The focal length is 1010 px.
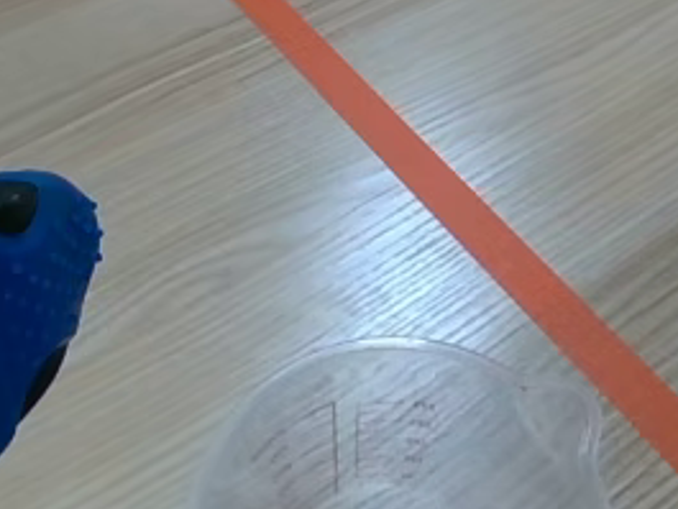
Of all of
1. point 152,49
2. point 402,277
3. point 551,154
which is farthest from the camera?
point 152,49

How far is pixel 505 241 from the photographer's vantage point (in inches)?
14.79

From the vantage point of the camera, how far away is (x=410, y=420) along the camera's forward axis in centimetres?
26.9

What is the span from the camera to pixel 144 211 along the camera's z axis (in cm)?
38.6

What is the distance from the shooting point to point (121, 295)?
36.5 cm

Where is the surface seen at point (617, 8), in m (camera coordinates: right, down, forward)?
(0.129, -0.114, 0.452)

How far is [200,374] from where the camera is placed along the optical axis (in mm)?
346

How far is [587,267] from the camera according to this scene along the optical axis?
1.209ft

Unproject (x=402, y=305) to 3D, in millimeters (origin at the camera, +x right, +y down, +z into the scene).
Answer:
(23, 18, 361)

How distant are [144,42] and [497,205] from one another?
173mm

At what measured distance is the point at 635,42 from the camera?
0.439 meters

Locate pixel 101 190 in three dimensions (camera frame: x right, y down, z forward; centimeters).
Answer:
(-9.1, -2.5, 39.3)

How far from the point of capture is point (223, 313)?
0.360 meters

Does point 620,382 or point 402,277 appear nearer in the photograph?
point 620,382

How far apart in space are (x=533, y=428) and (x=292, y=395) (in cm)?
6.0

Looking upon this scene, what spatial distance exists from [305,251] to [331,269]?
1.2cm

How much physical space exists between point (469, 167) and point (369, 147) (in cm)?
4.1

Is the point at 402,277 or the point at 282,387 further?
the point at 402,277

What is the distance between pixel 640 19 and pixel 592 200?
114mm

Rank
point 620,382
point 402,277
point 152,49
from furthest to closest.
point 152,49, point 402,277, point 620,382

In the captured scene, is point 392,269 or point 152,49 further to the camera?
point 152,49

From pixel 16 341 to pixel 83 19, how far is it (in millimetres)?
376

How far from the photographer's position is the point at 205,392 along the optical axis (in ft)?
1.122
